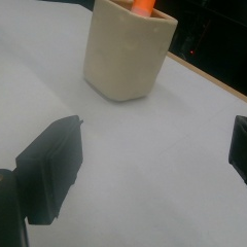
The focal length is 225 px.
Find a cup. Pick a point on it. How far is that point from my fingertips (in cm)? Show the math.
Where the fingertips would meet: at (156, 136), depth ≈ 11.2 cm
Cup: at (127, 50), depth ≈ 24.2 cm
Ahead = object depth − fingertip depth = 24.2 − 11.2 = 13.0 cm
Right of the fingertips ≈ -2.1 cm
Down from the fingertips ≈ -8.5 cm
Total distance = √(ahead² + right² + down²) = √(13.0² + (-2.1)² + (-8.5)²) = 15.7 cm
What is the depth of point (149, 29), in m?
0.24
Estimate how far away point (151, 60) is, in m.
0.27
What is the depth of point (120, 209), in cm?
17.1
